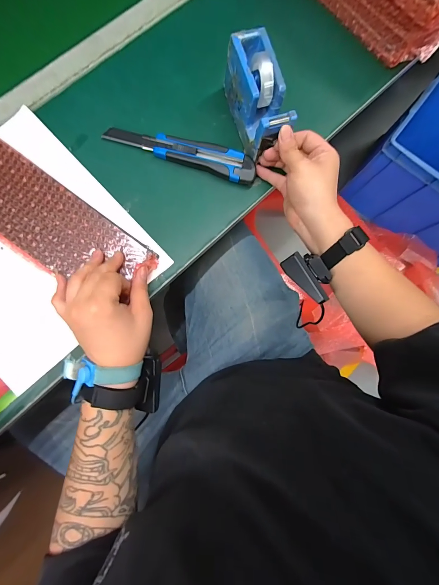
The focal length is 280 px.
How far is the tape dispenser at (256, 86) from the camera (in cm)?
36.4
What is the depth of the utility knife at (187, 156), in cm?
38.4
